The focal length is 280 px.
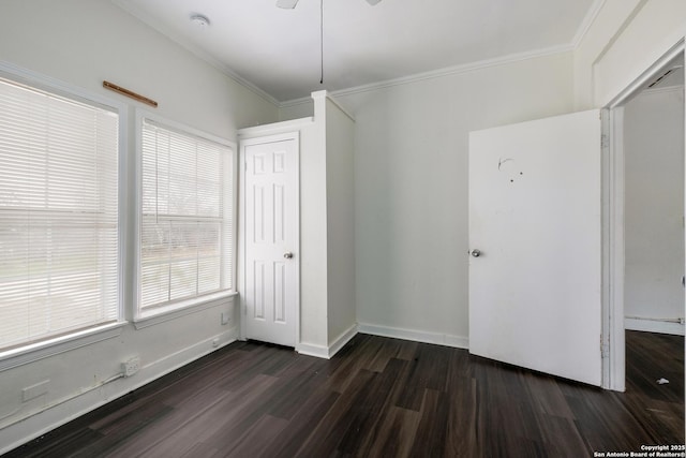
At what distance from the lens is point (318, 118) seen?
105 inches

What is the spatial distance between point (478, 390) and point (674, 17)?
2.39 metres

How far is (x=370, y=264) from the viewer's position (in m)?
3.22

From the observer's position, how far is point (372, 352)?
2.74 metres

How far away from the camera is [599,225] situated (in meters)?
2.07

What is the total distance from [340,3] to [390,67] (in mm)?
950

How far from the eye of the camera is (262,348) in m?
2.84

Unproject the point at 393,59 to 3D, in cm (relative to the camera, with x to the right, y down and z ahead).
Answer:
(49, -164, 276)

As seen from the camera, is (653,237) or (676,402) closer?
(676,402)

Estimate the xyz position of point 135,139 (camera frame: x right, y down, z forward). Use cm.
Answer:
(-155, -66, 213)

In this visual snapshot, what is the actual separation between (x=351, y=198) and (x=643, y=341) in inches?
129

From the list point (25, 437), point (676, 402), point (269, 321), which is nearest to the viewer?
point (25, 437)

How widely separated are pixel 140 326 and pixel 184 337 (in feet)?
1.38

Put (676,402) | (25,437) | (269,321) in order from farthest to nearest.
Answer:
1. (269,321)
2. (676,402)
3. (25,437)

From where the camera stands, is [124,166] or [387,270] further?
[387,270]

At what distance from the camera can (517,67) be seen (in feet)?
8.81

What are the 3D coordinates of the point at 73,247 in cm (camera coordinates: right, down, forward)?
(-172, 12, 182)

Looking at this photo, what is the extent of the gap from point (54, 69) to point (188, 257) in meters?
1.52

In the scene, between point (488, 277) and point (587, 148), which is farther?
point (488, 277)

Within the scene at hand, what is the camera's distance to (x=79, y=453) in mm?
1519

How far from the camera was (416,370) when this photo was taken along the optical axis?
239 cm

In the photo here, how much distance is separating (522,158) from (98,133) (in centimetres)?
319

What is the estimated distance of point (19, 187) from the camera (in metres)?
1.61
